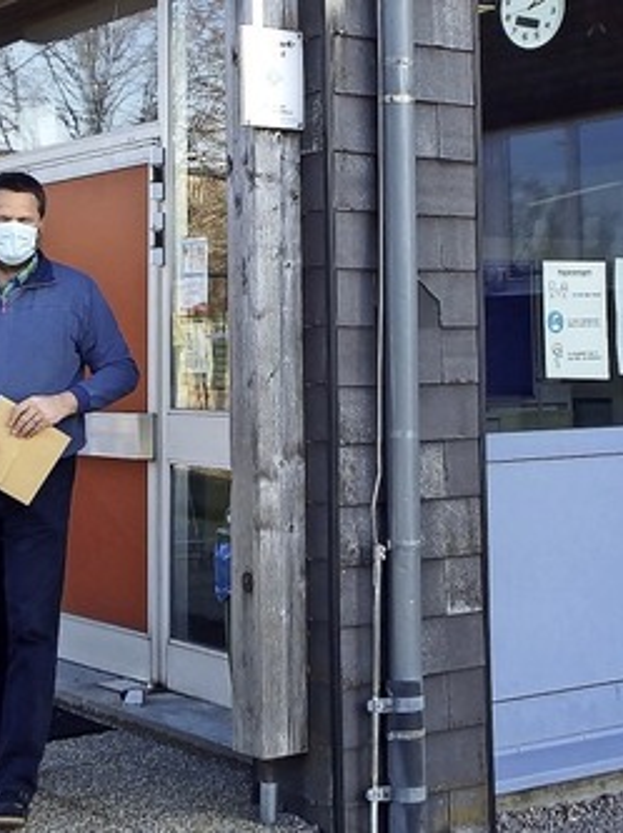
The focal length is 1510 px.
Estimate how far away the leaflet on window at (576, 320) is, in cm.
452.7
